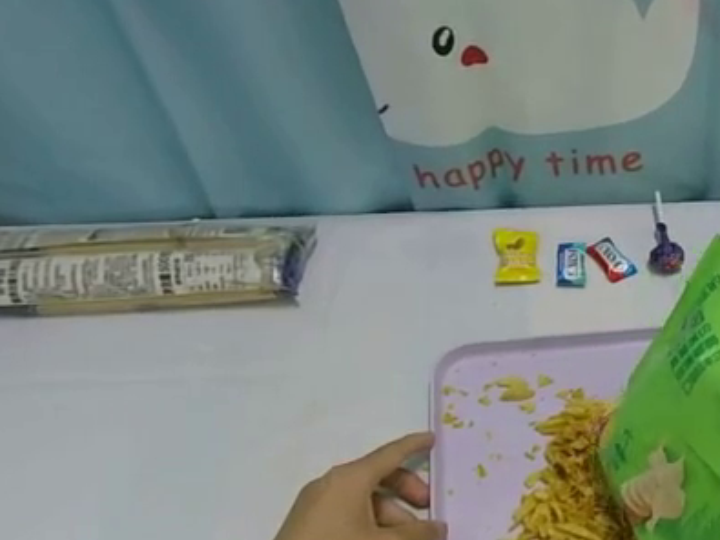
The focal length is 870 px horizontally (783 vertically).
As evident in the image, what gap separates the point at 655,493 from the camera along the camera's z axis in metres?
0.422

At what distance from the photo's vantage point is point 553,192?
69.8 cm

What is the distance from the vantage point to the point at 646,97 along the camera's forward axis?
0.607 m

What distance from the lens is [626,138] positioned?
2.105 ft

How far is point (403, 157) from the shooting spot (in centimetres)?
67.1

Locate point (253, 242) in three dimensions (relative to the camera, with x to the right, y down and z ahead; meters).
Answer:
(-0.074, -0.021, 0.687)

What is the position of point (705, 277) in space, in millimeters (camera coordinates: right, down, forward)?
(182, 2, 442)

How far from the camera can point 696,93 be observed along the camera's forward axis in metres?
0.596

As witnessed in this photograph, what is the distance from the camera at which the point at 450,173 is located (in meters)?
0.689

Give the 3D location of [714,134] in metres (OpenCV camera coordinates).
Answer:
(0.262, -0.118, 0.627)

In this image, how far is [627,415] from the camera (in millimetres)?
455

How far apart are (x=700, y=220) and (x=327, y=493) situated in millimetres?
400

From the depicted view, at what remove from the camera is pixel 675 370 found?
415 mm
